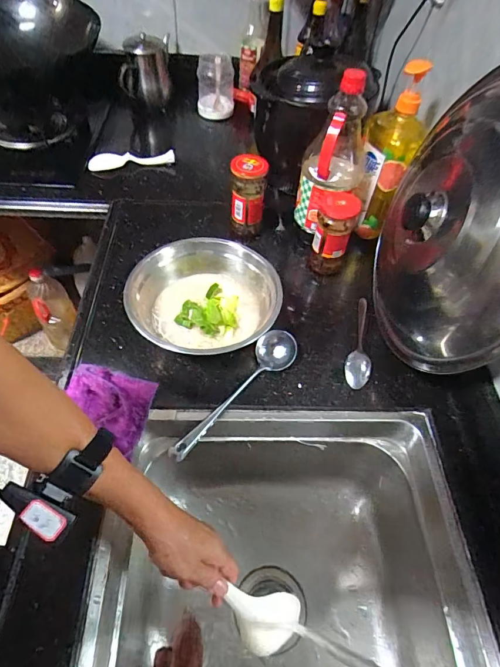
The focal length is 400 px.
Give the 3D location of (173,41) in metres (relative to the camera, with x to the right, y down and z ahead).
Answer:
(-0.205, -0.779, 1.064)

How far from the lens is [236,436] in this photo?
577mm

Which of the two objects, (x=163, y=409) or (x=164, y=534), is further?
(x=163, y=409)

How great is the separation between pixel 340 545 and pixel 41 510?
0.49 meters

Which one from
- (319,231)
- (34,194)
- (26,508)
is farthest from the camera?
(34,194)

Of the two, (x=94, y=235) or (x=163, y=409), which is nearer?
(x=163, y=409)

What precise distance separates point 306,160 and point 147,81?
62.0cm

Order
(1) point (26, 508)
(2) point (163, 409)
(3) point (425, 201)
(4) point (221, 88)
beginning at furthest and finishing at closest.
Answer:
(4) point (221, 88) > (2) point (163, 409) > (3) point (425, 201) > (1) point (26, 508)

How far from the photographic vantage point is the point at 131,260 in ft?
2.45

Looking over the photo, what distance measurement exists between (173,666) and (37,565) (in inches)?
10.16

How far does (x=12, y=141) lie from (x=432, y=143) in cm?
90.3

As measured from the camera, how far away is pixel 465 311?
1.638 feet

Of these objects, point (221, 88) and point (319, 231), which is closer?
point (319, 231)

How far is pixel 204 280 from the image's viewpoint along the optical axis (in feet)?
2.21

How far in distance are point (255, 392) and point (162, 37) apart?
961mm

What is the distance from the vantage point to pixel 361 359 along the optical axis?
0.62 meters

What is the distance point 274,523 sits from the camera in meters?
0.68

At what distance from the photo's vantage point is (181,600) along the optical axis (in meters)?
0.60

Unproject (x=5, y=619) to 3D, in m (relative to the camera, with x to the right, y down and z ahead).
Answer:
(-0.252, 0.295, 0.411)

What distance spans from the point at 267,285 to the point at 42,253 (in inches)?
36.94

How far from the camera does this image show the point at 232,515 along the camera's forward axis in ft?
2.22

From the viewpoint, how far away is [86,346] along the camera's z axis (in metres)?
0.61

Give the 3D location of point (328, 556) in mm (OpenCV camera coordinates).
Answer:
(130, 368, 659)
